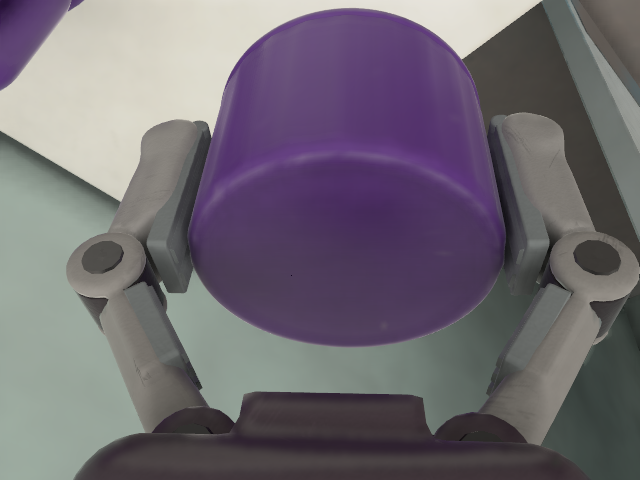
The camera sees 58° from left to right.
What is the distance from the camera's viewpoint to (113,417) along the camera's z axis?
19.15 inches

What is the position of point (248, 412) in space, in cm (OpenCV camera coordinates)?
(-0.8, 2.0, 6.7)

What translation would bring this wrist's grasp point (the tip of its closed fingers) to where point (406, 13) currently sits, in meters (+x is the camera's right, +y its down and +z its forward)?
(0.056, -0.146, 0.294)

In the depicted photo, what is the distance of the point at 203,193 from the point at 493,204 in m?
0.047

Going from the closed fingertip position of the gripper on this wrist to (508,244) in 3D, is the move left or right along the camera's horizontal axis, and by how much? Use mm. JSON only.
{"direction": "right", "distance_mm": 28}

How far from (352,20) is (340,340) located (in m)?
0.064

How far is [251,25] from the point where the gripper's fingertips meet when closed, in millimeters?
344

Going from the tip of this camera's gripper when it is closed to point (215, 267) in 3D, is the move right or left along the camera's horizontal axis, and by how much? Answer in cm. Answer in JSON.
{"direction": "left", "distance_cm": 2.5}

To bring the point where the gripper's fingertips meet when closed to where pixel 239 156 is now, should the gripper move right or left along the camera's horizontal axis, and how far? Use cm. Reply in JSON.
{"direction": "left", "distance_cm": 1.8}

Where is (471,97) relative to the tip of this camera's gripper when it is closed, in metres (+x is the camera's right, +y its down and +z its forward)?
(0.023, -0.011, -0.010)

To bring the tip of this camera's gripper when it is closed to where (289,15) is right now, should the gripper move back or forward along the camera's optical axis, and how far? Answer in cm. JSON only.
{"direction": "forward", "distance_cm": 30.0}

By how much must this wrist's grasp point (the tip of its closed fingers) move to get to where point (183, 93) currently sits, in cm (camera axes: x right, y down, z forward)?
(-11.8, -10.5, 35.7)

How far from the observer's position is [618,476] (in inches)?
47.70

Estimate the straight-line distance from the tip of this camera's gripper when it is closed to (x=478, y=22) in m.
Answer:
0.345

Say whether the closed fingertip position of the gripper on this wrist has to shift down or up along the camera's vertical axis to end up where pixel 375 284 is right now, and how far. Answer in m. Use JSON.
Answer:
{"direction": "down", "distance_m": 0.024}

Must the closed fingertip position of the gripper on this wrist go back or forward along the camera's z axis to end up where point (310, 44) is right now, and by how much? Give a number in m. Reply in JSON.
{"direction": "back", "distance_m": 0.017}

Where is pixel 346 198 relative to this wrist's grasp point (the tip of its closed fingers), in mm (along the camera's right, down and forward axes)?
(-1, 10, -29)

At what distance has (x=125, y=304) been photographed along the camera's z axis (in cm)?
8.9

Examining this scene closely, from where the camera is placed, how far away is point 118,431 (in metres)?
0.484

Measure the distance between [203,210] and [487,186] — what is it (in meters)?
0.046
